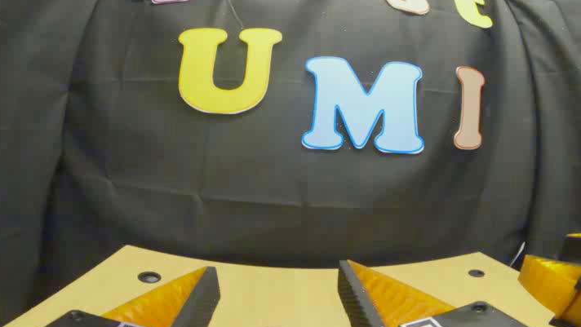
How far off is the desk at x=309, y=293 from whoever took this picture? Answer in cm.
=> 57.1 centimeters
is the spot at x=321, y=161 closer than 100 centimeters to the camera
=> yep
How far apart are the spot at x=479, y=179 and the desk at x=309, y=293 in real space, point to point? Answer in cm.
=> 71.4 centimeters
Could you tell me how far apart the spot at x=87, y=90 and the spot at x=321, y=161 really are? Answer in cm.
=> 88.5 centimeters
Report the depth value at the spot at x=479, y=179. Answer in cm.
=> 75.7 centimeters
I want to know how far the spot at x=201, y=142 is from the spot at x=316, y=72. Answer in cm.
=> 42.1 centimeters
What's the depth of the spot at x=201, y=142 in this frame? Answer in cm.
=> 75.4 centimeters
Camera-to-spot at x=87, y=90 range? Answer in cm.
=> 71.1 centimeters
